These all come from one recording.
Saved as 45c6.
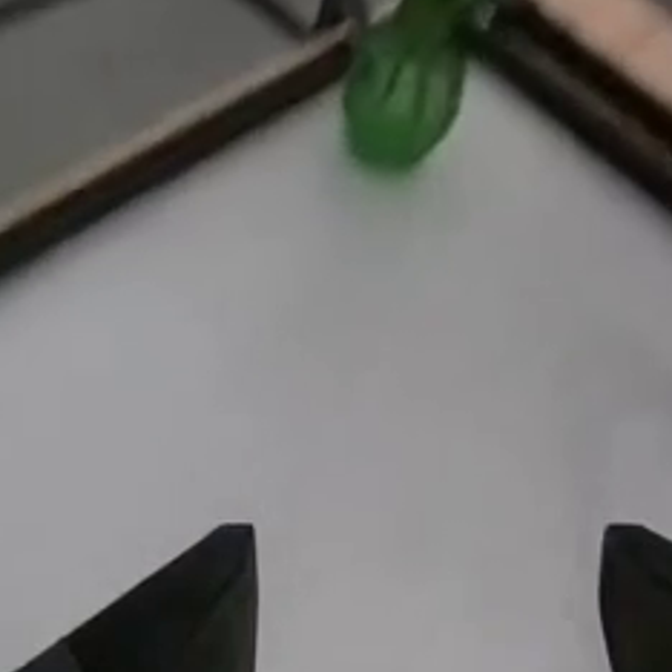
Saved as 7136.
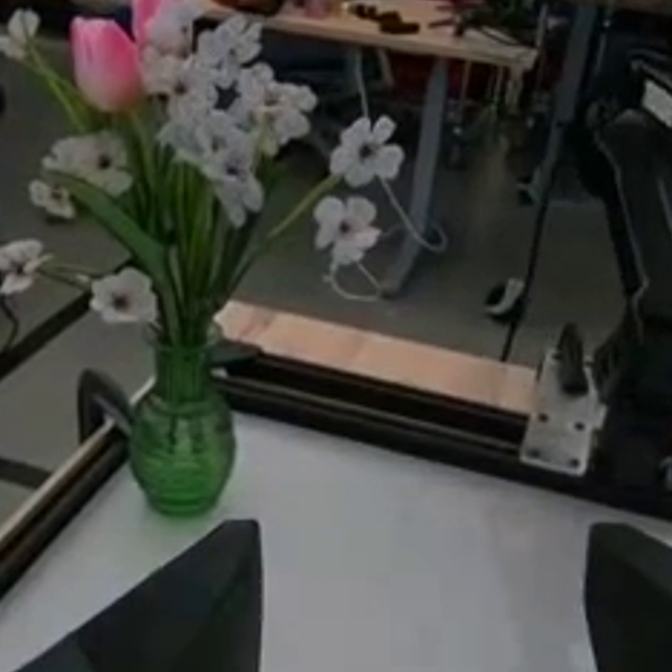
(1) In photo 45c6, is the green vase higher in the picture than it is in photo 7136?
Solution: yes
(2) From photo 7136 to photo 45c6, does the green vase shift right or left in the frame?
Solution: right
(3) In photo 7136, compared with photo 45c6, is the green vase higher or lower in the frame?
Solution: lower
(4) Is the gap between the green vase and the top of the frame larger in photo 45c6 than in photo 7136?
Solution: no
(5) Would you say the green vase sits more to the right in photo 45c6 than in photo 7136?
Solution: yes
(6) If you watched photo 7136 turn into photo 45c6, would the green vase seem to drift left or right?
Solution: right
